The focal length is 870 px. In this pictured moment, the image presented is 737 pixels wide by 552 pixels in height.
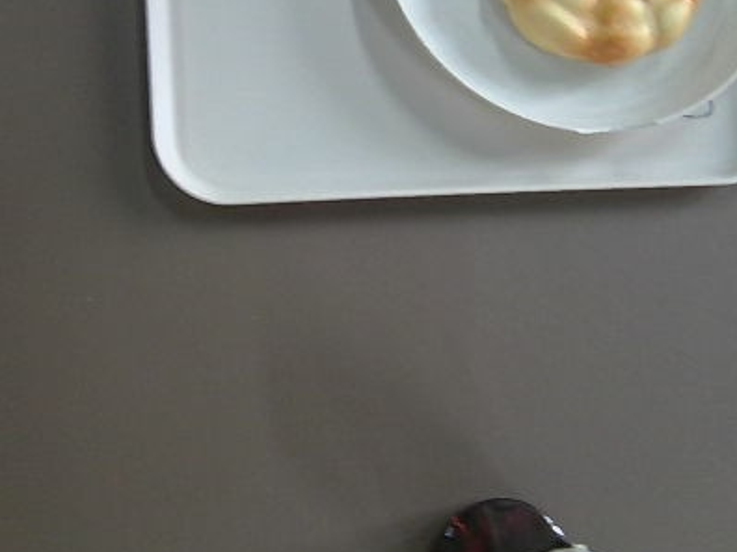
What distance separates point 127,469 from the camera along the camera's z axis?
402mm

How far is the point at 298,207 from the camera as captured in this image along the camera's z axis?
1.373 ft

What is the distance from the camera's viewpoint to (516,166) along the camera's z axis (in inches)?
16.91

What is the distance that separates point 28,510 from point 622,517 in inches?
10.91

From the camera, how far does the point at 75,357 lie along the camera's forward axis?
0.403 meters

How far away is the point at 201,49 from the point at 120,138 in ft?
0.195

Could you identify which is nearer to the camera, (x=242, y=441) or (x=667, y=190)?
(x=242, y=441)

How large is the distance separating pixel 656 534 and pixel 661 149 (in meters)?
0.187

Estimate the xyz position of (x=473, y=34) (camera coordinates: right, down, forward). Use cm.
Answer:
(5.2, -12.1, 42.9)

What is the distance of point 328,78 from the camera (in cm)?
42.3

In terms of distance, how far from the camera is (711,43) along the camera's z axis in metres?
0.436

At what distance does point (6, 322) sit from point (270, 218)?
133mm

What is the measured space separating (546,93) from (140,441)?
25.8 cm

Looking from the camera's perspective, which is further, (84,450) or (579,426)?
(579,426)

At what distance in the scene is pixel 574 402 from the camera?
1.399ft

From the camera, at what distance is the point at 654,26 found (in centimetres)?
41.5

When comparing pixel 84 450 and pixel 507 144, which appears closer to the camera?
pixel 84 450

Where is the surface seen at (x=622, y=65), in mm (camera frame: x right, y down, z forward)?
(127, -105, 434)

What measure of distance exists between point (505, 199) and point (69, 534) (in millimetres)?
259

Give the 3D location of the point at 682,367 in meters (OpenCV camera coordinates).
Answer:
(0.152, 0.044, 0.433)

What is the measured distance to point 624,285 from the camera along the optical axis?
17.06 inches
